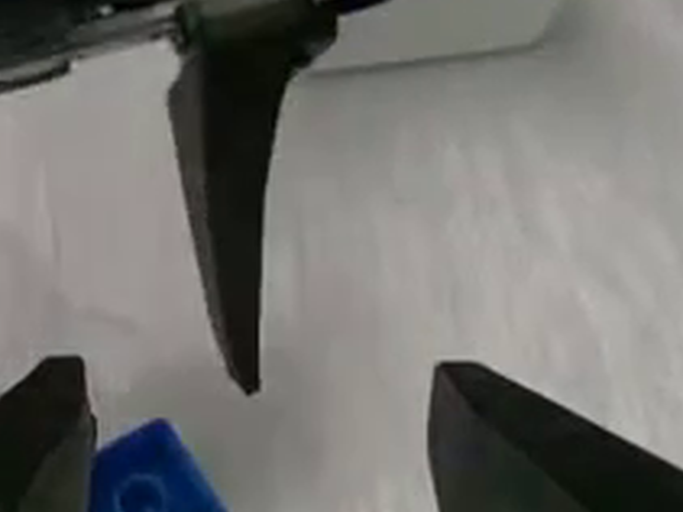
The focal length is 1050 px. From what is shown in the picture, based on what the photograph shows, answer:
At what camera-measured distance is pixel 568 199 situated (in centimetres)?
36.8

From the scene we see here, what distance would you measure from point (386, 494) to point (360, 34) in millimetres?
160

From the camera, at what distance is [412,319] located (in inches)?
12.86

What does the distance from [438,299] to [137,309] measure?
0.093 meters

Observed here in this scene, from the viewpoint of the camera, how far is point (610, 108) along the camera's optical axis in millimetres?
398

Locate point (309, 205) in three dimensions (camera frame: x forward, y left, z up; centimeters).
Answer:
(34.4, 1.2, 1.6)

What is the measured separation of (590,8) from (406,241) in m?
0.146

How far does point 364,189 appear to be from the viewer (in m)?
0.353

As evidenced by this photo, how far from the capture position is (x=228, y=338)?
225mm

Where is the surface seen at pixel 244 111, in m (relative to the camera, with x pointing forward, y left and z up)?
(0.217, 0.021, 0.030)

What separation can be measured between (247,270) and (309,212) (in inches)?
4.72

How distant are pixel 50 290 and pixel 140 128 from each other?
0.237 ft

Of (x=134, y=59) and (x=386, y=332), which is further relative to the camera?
(x=134, y=59)

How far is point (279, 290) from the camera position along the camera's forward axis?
1.060 feet

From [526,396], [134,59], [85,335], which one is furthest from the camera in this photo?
[134,59]

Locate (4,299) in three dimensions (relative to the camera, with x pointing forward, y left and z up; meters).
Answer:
(0.301, 0.100, -0.013)

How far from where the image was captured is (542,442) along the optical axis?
88mm

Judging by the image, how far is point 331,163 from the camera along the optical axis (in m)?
0.358

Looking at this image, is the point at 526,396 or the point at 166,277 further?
the point at 166,277

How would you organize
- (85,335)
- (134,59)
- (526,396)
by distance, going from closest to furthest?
(526,396)
(85,335)
(134,59)

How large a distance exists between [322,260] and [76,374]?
9.23 inches

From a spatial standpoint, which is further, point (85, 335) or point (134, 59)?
point (134, 59)

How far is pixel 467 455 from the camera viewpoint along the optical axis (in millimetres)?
98
